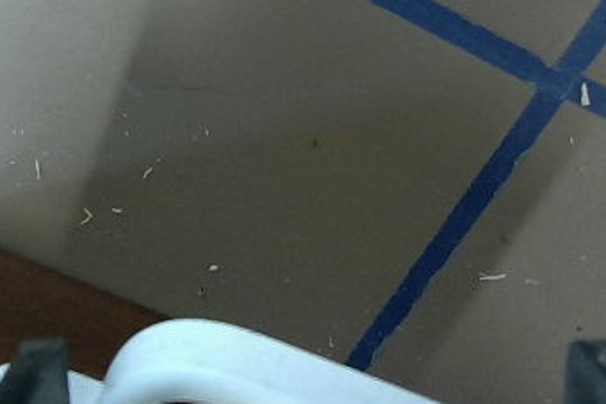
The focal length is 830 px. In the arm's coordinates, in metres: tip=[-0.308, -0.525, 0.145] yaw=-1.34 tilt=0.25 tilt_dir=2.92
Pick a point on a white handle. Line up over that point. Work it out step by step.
White handle: pixel (214, 363)
Going straight down, the gripper lands at: (314, 349)
Gap right in the picture ≈ -0.016 m
Gap up in the picture ≈ 0.006 m
Picture right, in the arm's axes = (cos(yaw), sin(yaw)) = (cos(-1.34), sin(-1.34)) = (0.229, -0.973)
Picture up, in the arm's axes = (-sin(yaw), cos(yaw)) = (0.973, 0.229)
Move = gap right × picture right + gap up × picture up = -0.016 × (0.229, -0.973) + 0.006 × (0.973, 0.229) = (0.002, 0.017) m
Target = tip + move = (-0.308, -0.525) + (0.002, 0.017) = (-0.306, -0.508) m
Length of the move = √(0.002² + 0.017²) = 0.017 m
Lined up before moving (within 0.02 m)? 0.017 < 0.02, so yes
